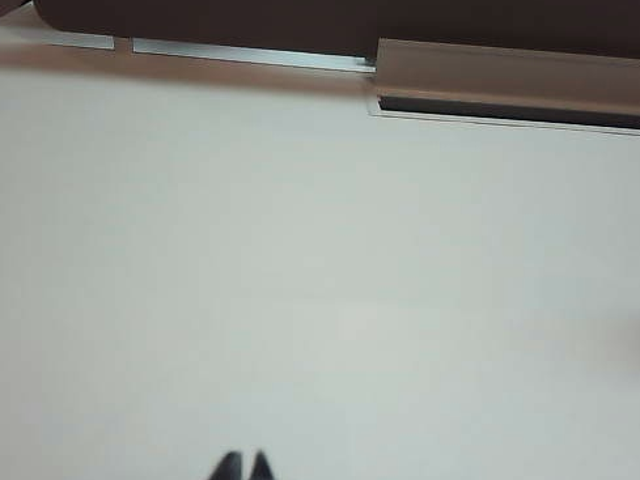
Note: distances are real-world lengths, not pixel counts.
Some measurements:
As the crow flies, the spot at pixel <568, 169> to the spot at pixel <263, 344> is 384 mm.
The distance from the camera to the spot at pixel <436, 9> is 724 mm.
The spot at pixel <316, 7> and the spot at pixel <602, 444> are 597 mm apart.
Seen from the camera, the spot at pixel <316, 7> lies at a depth of 728 mm.
